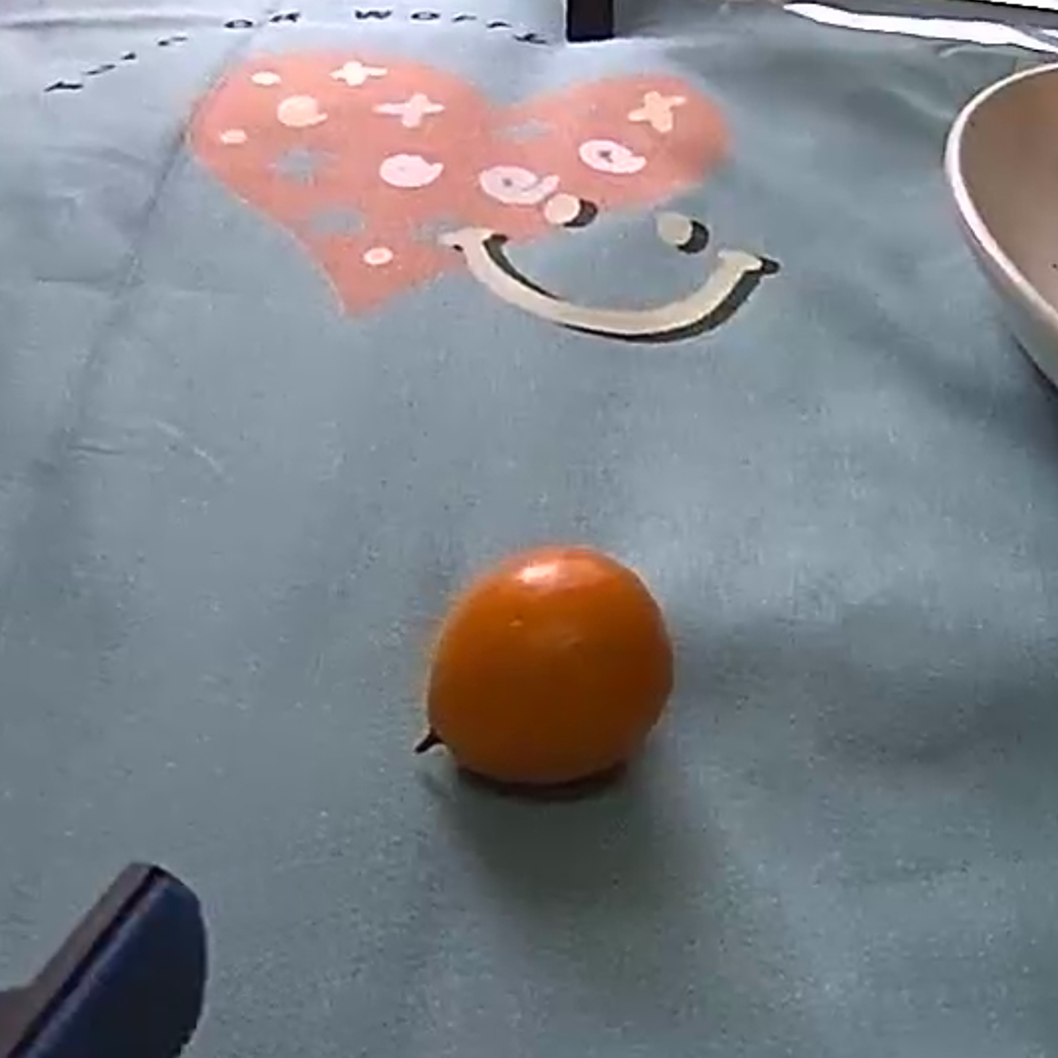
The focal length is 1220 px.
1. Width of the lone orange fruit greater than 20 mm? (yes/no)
yes
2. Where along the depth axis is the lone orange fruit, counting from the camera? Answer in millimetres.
179
